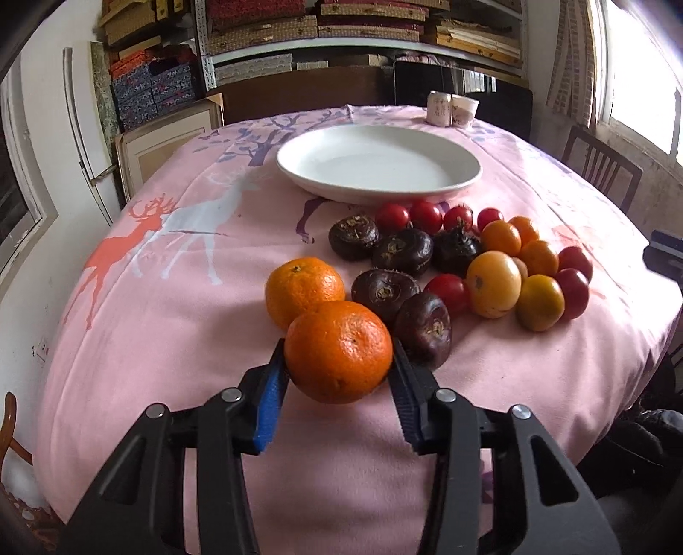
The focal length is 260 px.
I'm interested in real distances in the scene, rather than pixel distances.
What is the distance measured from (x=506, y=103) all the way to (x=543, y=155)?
110.8 cm

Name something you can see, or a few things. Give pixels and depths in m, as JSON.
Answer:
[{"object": "orange mandarin", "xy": [338, 351], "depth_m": 0.095}, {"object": "yellow fruit", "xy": [493, 278], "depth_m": 0.140}, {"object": "empty white oval plate", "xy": [378, 167], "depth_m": 0.320}]

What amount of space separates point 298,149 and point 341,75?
108.0 centimetres

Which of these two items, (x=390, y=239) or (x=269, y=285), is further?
(x=390, y=239)

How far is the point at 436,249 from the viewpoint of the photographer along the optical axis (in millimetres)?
185

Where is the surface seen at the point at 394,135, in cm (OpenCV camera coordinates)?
(9.1, -23.7, 37.4)

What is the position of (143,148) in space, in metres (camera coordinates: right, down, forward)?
(-1.009, -0.690, 0.954)

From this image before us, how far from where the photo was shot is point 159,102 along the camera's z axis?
36.66 inches

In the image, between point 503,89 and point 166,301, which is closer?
point 166,301

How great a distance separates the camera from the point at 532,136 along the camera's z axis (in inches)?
45.79

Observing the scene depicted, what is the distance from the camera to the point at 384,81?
1.041 metres

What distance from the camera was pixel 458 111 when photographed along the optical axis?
1.660 feet

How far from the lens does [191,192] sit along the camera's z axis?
0.308 metres

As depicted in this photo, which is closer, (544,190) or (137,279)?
(137,279)

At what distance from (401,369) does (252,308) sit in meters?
0.114

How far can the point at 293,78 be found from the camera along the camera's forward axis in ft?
3.248

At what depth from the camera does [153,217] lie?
272 millimetres

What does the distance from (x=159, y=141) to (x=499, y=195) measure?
4.715 feet
